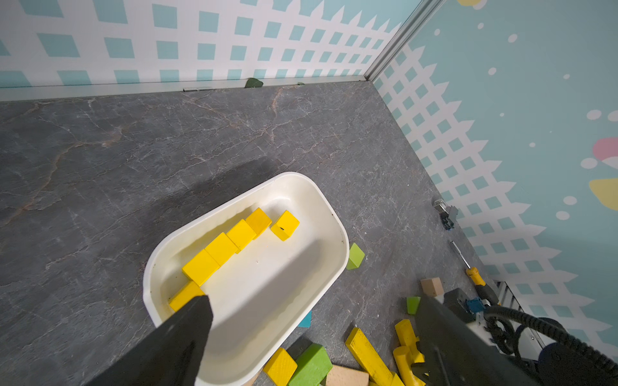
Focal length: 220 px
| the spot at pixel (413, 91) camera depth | 26 in. |
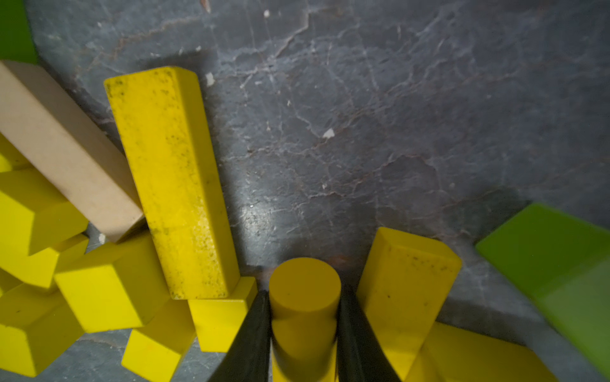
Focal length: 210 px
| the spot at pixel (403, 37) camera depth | 3 in. |
